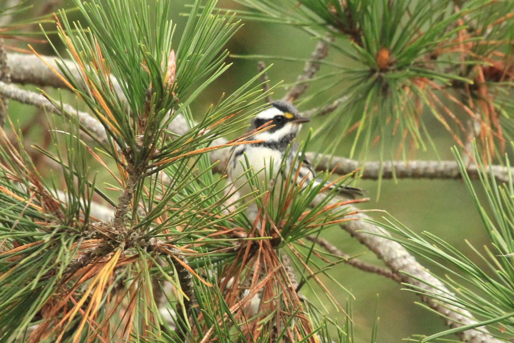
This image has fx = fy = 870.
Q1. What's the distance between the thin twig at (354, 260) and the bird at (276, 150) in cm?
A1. ~7.2cm.

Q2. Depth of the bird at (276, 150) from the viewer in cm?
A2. ~46.9cm.

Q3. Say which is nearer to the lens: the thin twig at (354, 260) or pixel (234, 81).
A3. The thin twig at (354, 260).

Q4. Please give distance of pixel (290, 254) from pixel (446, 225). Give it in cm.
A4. ~29.6cm.

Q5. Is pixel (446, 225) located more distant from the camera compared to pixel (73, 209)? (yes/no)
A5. Yes.

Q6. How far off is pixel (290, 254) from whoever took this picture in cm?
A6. ~35.1cm.

